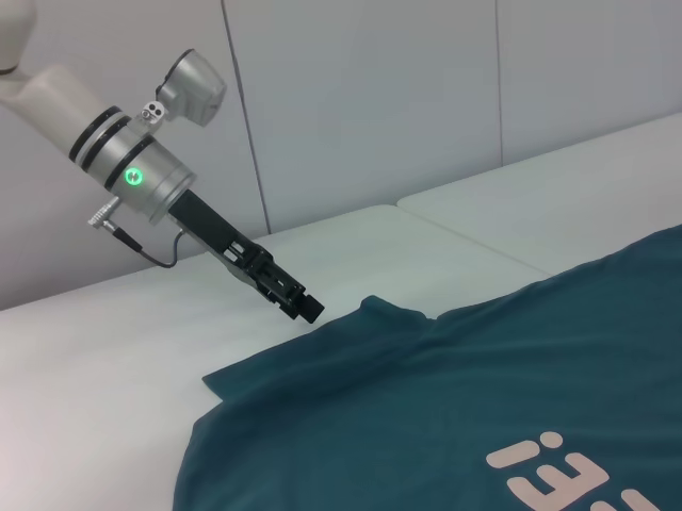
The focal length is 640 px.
Which is closer to the camera if you compare point [474, 147] and point [218, 21]?
Point [218, 21]
Can you tell if the pale wall seen at [426, 96] is more than 200 centimetres away from the camera? Return a boolean.
False
How far from point [331, 332] is the pale wall seen at [426, 96]?
53.4 centimetres
Looking at this photo, is point [491, 417] or point [331, 332] farther from where the picture was taken?
Point [331, 332]
